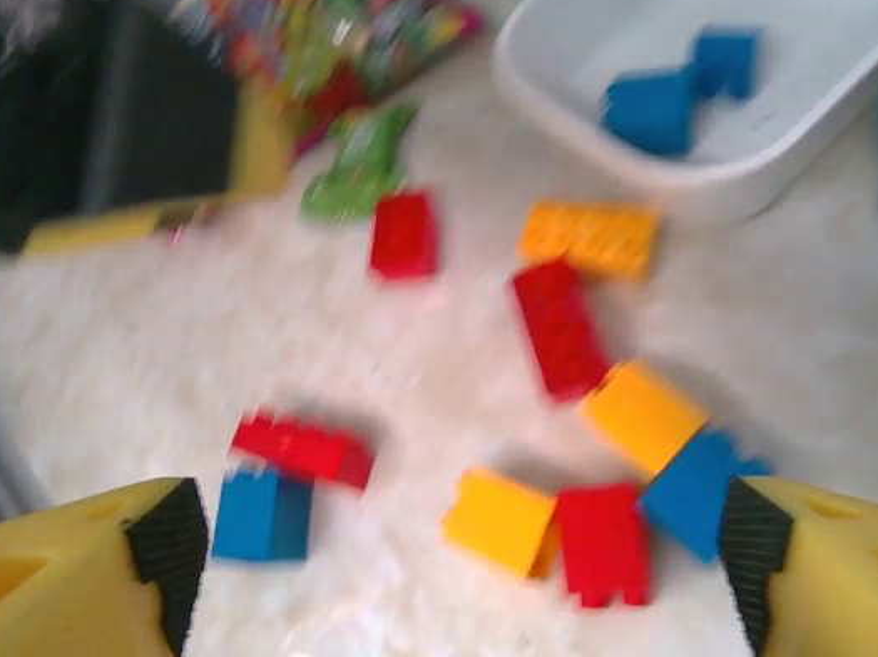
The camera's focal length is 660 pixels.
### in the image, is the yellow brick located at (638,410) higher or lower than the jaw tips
Higher.

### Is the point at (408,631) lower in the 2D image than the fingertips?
Yes.

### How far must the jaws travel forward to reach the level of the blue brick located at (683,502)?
11.0 cm.

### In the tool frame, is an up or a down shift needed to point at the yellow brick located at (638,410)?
Down.

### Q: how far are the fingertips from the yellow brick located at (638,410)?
18.5 cm.

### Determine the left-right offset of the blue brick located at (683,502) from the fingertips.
Right 8.2 cm.

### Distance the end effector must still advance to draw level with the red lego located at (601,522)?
11.2 cm.

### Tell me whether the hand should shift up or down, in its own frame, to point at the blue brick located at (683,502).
Down.

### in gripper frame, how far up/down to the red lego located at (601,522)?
Down 12.5 cm.

